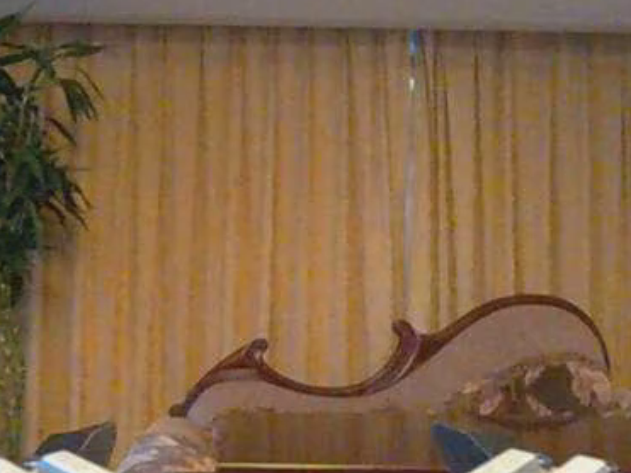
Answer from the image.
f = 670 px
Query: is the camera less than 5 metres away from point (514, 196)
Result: yes
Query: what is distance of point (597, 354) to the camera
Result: 2.68 metres or so.
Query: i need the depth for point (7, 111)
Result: It's about 2.32 metres away.
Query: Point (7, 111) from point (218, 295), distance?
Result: About 1.23 metres.
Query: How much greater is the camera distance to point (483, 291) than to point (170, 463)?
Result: Looks like 1.43 metres.
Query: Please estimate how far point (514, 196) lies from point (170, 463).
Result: The distance is about 2.18 metres.
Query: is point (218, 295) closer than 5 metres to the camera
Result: yes
